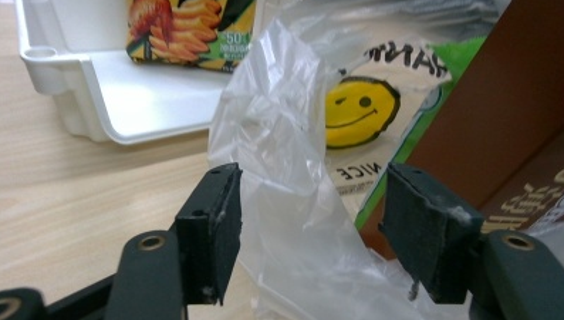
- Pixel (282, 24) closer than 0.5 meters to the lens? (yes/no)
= Yes
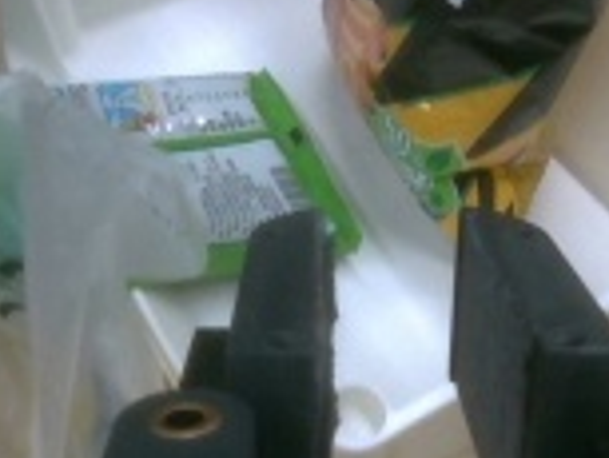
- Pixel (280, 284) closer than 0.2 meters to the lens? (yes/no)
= Yes
